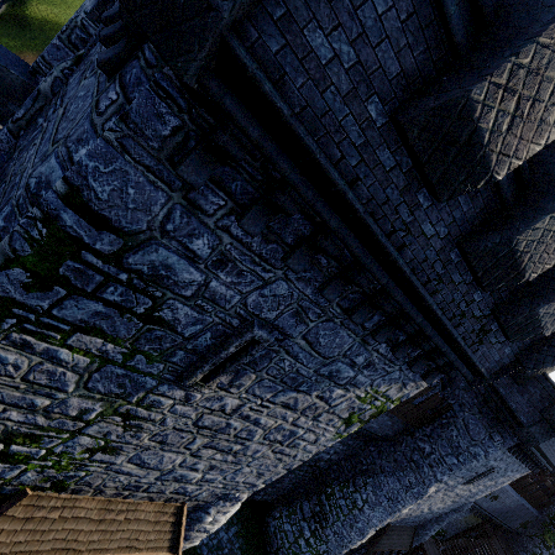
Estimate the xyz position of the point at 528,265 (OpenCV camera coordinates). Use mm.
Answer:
(3922, -183, 5934)

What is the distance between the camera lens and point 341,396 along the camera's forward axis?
9319 mm

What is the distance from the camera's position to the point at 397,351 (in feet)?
27.2

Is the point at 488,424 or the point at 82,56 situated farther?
the point at 488,424

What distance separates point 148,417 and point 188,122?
5.72 metres

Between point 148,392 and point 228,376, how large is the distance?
1425 millimetres

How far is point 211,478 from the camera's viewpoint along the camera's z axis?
10.5 metres

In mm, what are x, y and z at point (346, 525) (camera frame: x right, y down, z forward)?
(3535, 12636, 19076)

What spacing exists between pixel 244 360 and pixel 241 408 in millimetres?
1978

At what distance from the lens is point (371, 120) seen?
4267mm

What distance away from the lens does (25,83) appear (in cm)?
891

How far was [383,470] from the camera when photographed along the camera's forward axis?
19.7 metres

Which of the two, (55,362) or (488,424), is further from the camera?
(488,424)

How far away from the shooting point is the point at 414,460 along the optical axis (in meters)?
19.0

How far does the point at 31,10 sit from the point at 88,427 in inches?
1659

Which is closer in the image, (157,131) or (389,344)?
(157,131)

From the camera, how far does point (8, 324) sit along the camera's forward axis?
5415mm

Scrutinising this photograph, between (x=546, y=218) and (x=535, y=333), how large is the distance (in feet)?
11.7

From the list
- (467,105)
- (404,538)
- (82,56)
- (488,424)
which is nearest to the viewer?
(467,105)

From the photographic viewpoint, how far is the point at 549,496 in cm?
3502

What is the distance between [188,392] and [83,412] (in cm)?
179

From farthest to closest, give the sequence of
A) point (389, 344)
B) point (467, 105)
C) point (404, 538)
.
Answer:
1. point (404, 538)
2. point (389, 344)
3. point (467, 105)

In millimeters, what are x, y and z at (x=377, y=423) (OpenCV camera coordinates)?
(4805, 6991, 18157)
